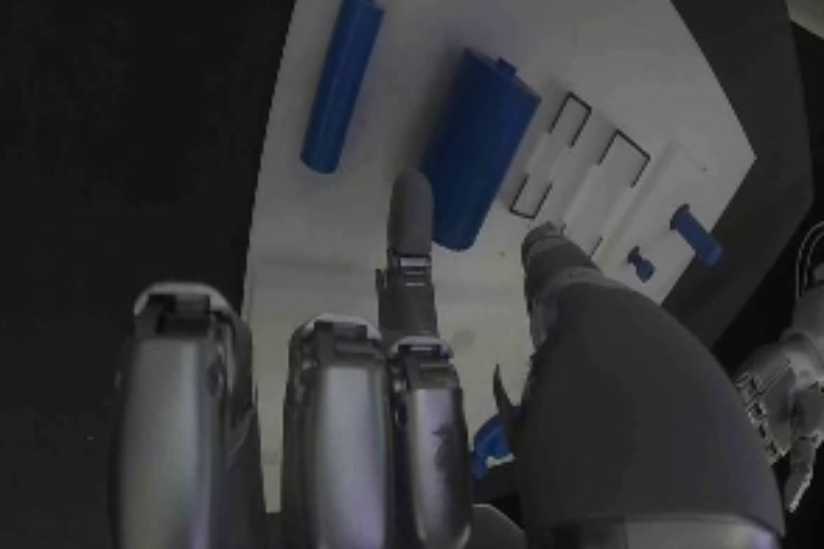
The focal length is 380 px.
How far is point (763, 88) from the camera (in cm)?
24.7
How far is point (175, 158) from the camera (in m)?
0.111
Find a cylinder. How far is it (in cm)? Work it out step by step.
Position in the image: (475, 144)
Opposite edges: (432, 137), (508, 167)
Size in the image = sqrt((508 - 432)^2 + (167 - 137)^2) = 82 px
Physical size: about 3.0 cm
Depth = focal length * physical size / size in the image = 380 * 3.0 / 82 = 13.9 cm
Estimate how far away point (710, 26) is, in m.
0.185
